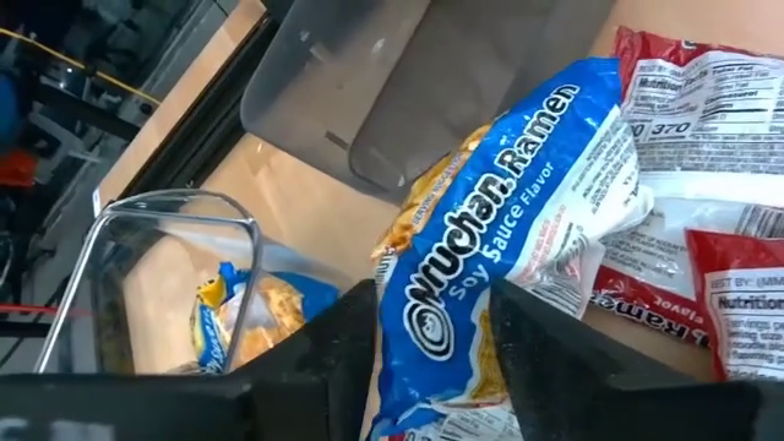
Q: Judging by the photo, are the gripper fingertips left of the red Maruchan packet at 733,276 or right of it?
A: left
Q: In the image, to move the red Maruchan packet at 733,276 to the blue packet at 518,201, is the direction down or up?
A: up
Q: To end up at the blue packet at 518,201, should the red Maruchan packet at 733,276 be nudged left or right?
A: left
